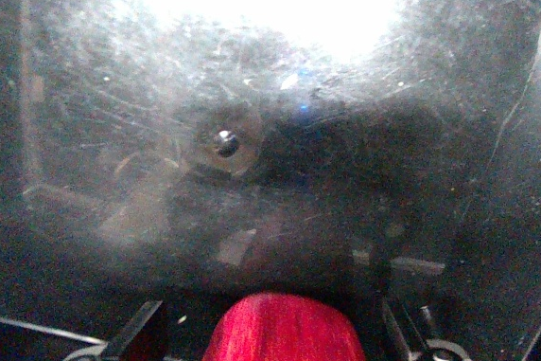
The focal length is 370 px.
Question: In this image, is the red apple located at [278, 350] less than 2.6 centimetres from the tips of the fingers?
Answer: No

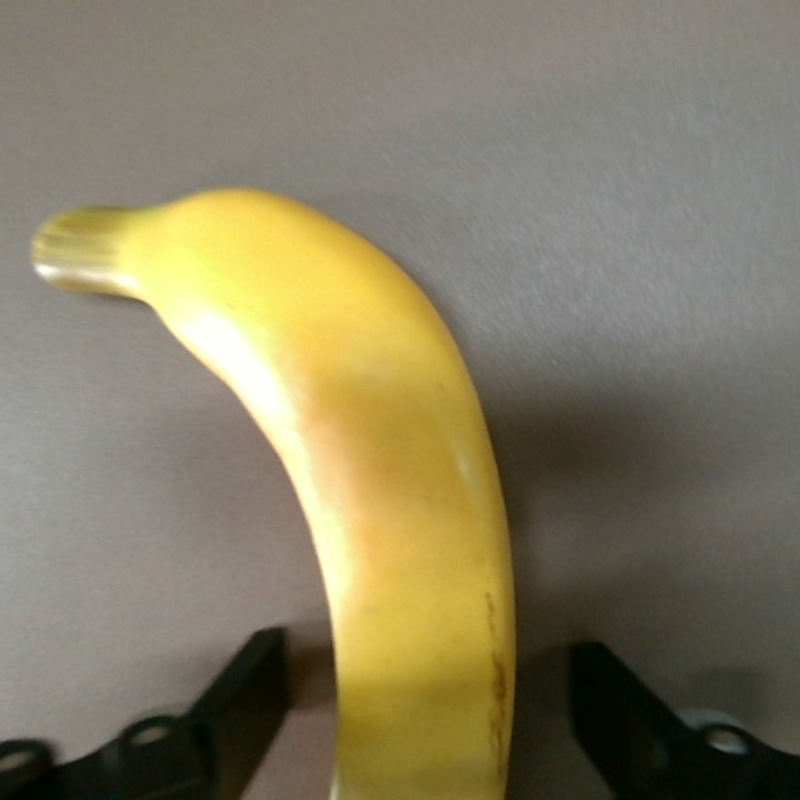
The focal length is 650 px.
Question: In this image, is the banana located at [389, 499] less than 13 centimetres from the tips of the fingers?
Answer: Yes

